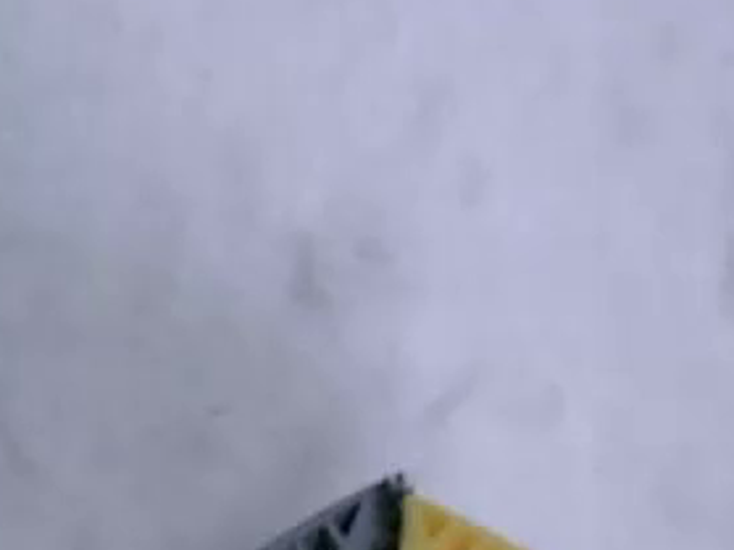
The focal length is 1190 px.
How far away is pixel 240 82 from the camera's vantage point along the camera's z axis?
0.144 metres

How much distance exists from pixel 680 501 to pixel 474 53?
5.8 centimetres

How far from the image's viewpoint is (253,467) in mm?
143

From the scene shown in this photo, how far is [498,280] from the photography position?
0.460ft

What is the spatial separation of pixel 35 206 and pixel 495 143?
56mm

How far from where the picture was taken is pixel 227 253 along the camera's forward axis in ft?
0.473

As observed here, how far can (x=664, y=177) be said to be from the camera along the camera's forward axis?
13.8cm

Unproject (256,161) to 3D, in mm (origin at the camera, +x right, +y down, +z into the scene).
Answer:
(-13, -13, 144)

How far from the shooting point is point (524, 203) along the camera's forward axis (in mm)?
140

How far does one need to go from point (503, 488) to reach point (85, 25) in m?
0.074

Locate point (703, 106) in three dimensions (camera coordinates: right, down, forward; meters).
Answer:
(0.040, -0.020, 0.138)

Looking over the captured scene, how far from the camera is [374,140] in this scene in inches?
5.60

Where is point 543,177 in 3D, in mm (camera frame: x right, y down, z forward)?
(21, -12, 140)

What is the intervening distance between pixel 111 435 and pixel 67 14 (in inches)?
1.99

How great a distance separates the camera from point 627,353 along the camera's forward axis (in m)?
0.138

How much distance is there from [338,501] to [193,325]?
1.18 inches

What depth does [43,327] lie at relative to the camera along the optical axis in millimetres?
146

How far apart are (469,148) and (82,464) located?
0.060 m
